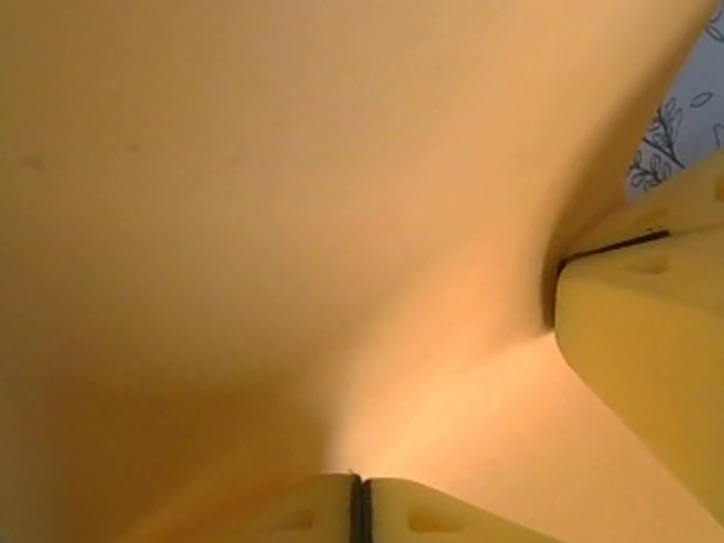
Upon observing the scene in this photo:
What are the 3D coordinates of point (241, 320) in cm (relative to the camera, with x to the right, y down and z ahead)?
(-1.2, 0.5, 8.2)

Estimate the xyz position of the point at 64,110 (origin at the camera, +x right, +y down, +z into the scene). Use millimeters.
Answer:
(-24, -13, 65)

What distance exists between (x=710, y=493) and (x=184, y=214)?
71mm

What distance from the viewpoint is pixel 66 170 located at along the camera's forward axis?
6.7 cm

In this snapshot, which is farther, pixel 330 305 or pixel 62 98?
pixel 330 305

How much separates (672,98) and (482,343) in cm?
5.4

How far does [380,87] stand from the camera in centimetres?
8.5

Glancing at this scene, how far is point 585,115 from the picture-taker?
0.366 ft

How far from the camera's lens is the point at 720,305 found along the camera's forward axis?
9.2cm

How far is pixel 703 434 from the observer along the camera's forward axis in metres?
0.099

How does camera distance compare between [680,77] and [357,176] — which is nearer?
[357,176]

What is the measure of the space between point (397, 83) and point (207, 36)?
23mm

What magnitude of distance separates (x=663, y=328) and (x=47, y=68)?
74mm

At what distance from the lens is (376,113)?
0.280ft

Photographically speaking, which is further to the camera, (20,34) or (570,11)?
(570,11)

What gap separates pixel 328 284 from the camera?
3.45 inches

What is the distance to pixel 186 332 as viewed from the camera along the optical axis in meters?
0.078

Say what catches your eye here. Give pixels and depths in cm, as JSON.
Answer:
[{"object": "curved orange sheet", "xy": [275, 68], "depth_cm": 7.6}]
